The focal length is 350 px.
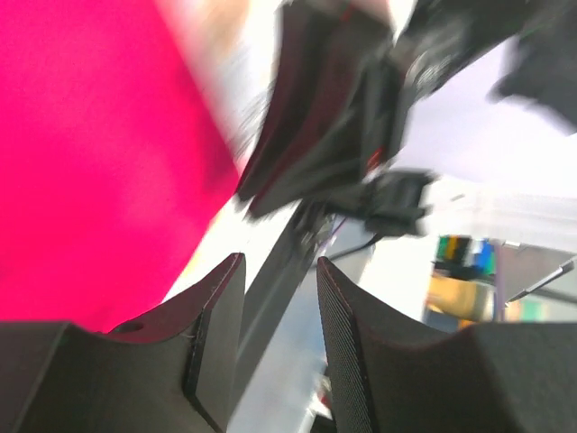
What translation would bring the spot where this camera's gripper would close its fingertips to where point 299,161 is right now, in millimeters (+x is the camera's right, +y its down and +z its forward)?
(12, -51, 52)

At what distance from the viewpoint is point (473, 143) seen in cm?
65.5

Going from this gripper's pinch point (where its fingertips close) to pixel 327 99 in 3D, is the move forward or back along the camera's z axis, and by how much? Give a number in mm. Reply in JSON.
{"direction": "forward", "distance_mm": 29}

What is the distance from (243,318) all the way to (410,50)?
29.9cm

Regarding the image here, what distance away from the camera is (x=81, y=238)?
7.43 inches

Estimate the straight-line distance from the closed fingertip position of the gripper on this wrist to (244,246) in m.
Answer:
0.205

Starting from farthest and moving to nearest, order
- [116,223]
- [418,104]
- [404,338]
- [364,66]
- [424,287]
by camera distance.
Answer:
[424,287]
[418,104]
[116,223]
[364,66]
[404,338]

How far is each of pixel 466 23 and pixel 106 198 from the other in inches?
8.89

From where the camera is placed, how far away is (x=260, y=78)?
0.315m

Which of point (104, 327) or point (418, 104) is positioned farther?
point (418, 104)

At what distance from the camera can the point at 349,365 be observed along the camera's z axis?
0.076 m

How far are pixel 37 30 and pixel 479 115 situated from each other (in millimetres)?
660

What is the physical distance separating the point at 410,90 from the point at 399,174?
0.290 m

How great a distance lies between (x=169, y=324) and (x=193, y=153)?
197mm

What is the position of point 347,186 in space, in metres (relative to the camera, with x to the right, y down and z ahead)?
(0.043, -0.022, 0.230)

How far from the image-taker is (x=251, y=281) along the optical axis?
0.380 m

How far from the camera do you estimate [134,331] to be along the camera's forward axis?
0.229ft

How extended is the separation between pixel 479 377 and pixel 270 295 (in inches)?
16.22

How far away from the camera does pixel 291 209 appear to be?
435mm

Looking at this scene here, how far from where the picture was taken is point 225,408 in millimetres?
107

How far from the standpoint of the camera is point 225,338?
0.343 feet

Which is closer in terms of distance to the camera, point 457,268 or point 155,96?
point 155,96

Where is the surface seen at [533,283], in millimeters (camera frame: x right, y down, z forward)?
(547, 139, 759)

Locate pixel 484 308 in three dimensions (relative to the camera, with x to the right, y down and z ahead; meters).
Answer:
(1.394, 0.611, 2.402)

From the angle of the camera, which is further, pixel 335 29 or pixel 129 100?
pixel 129 100

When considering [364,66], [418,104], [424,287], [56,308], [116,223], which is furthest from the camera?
[424,287]

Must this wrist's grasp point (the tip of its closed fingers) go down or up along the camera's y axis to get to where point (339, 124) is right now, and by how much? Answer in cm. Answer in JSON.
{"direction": "up", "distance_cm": 6.8}
